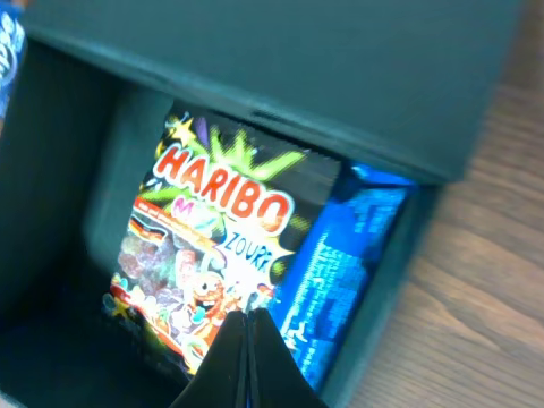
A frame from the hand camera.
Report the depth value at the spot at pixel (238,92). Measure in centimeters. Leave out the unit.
15
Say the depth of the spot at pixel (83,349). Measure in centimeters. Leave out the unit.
23
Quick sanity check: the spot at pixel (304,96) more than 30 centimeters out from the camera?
no
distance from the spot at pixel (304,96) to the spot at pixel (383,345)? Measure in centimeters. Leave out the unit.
15
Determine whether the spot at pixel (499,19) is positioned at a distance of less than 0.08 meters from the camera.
no
